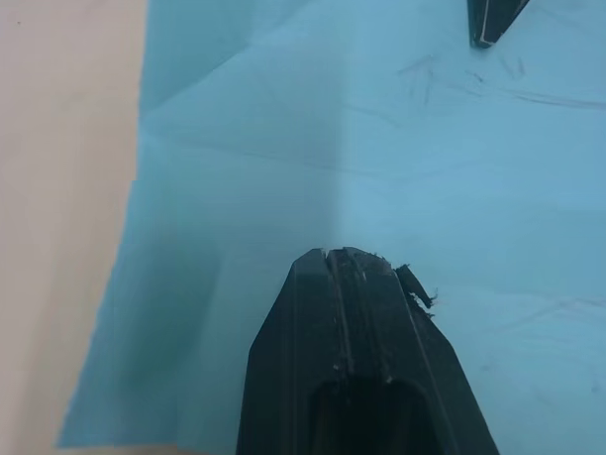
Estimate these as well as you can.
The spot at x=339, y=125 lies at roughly 11 centimeters from the camera.
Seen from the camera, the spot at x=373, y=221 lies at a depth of 10 centimeters.
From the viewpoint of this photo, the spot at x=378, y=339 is 6 centimeters away.
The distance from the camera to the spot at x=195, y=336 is 9 centimeters.
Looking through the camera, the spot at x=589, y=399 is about 8 centimeters away.
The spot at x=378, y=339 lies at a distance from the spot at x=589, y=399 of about 6 centimeters.
